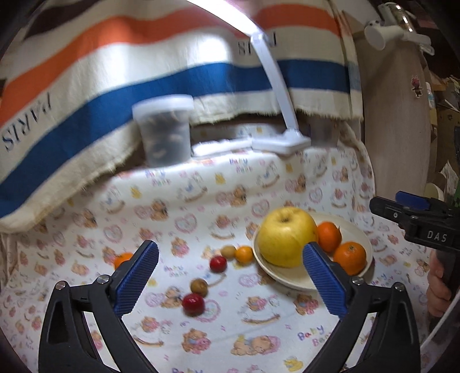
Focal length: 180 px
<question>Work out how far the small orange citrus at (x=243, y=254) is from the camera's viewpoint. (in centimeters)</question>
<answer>approximately 24.4cm</answer>
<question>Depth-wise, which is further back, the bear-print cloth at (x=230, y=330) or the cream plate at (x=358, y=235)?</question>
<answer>the cream plate</answer>
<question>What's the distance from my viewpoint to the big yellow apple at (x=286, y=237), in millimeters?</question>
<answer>approximately 196mm</answer>
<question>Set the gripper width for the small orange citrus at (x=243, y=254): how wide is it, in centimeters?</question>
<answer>approximately 2.7cm</answer>
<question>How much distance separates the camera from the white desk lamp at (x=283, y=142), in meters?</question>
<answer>approximately 0.289m</answer>
